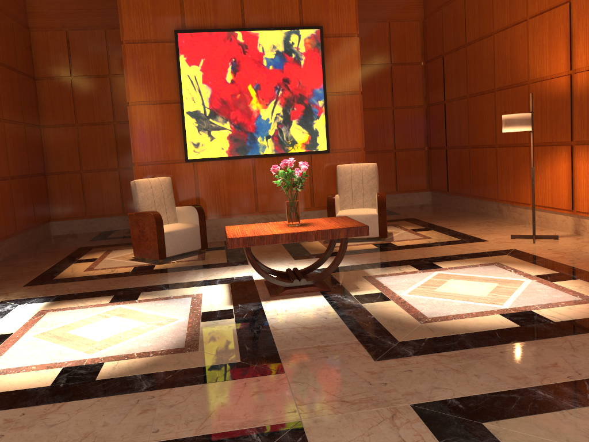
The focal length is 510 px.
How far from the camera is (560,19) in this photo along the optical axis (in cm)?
588

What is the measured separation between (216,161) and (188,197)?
63 cm

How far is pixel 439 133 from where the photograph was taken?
9.21m

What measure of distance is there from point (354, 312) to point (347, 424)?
1498mm

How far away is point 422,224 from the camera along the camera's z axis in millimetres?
7483

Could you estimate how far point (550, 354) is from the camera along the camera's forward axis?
2.77 m

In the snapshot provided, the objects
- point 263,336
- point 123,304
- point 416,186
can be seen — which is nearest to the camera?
point 263,336

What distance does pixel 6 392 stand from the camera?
2.73 metres

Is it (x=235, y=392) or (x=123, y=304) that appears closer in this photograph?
(x=235, y=392)

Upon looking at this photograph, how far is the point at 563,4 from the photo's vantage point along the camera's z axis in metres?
5.83

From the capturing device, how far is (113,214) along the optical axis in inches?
353

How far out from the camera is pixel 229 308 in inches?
156

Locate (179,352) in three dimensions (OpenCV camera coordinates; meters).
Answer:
(-0.71, 0.93, 3.14)

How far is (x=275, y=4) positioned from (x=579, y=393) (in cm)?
602

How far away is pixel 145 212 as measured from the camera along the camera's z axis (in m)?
5.92

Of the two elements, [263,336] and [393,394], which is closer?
[393,394]

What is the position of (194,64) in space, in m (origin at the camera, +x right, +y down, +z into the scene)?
(-1.33, -1.81, 6.77)

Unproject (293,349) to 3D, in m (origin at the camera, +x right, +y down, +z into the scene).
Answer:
(-0.01, 0.90, 3.07)

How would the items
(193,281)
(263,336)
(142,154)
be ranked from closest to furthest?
(263,336) → (193,281) → (142,154)

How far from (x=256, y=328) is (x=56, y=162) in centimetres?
665

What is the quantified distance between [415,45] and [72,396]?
340 inches

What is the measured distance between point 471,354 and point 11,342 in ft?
9.92

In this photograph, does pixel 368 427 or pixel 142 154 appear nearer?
pixel 368 427
